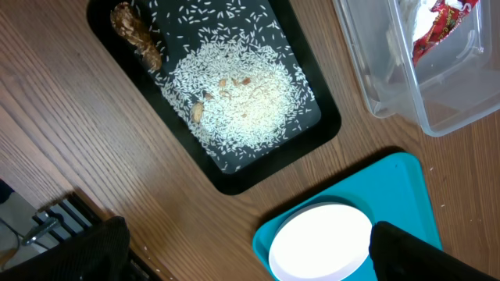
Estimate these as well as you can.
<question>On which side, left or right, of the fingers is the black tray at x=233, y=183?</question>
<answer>left</answer>
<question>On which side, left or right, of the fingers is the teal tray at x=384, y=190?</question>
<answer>right</answer>
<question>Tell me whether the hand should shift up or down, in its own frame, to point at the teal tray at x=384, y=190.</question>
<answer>down</answer>
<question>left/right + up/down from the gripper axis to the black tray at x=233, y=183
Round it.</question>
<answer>left by 3 cm, down by 14 cm</answer>
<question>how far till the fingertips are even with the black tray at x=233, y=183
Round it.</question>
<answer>23 cm</answer>
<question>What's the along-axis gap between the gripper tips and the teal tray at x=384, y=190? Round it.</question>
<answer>28 cm</answer>
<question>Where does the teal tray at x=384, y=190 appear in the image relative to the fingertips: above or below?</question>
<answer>above</answer>
